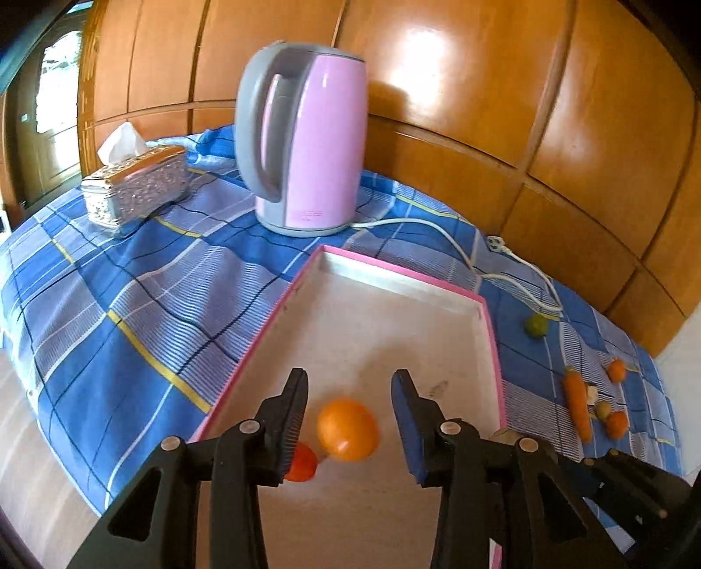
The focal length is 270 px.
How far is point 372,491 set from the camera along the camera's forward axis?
0.461ft

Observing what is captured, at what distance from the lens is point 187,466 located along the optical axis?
61mm

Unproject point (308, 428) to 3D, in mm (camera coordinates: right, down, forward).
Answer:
(-26, 82, 165)

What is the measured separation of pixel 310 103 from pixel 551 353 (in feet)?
1.389

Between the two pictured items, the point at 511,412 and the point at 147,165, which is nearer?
the point at 511,412

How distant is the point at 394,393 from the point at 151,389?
0.173 meters

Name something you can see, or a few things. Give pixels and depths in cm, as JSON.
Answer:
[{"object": "pink-rimmed tray", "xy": [486, 333], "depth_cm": 23.6}]

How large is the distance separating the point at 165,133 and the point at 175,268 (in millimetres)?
613

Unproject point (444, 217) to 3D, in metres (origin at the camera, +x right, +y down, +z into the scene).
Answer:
(0.175, -0.160, 0.452)

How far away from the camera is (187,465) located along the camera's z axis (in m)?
0.062

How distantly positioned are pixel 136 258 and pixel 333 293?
0.246 metres

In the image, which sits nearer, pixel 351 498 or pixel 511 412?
pixel 351 498

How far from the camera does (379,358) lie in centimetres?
22.1

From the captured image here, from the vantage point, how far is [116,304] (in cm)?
19.2

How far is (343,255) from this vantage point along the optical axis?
0.916 ft

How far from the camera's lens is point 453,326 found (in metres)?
0.266

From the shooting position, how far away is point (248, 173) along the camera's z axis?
9.22 inches

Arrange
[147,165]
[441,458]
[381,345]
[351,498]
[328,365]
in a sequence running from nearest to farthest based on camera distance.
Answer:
1. [441,458]
2. [351,498]
3. [328,365]
4. [381,345]
5. [147,165]
